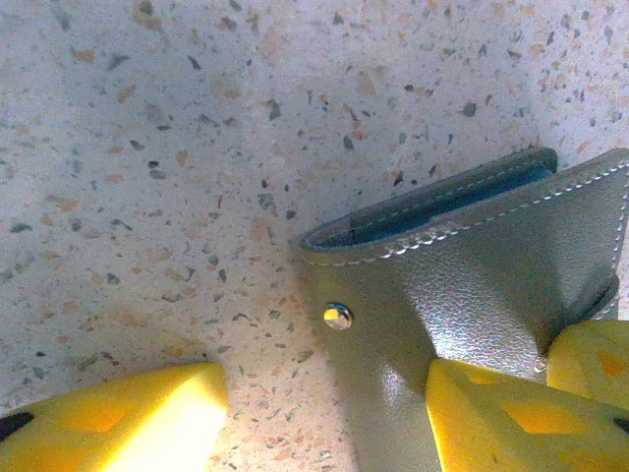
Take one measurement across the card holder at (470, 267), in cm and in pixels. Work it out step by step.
Real size: about 7.8 cm
Opposite edges: (334, 363), (617, 260)
Size in pixels = sqrt((617 - 334)^2 + (363 - 260)^2) = 301 px
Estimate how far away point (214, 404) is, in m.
0.091
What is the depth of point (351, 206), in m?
0.086
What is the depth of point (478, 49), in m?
0.083
